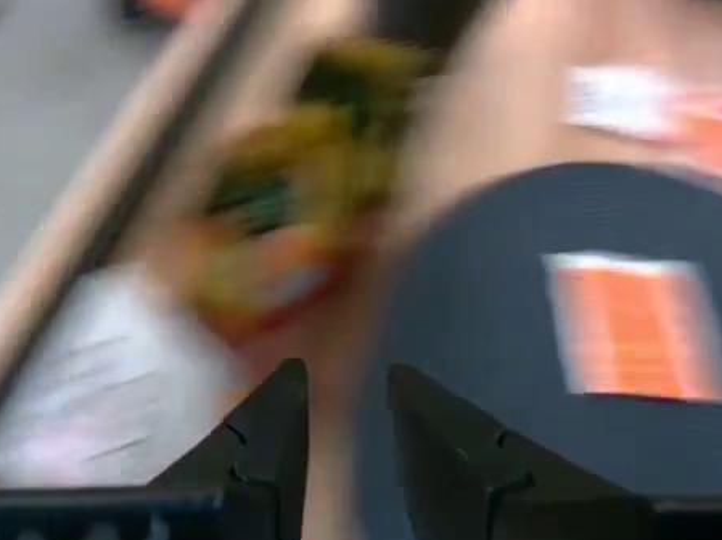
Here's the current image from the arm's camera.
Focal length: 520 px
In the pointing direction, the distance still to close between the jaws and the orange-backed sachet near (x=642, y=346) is 14 centimetres.
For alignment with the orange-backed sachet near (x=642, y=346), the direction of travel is right.
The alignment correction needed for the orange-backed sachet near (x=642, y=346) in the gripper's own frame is 16 centimetres right and 6 centimetres down.
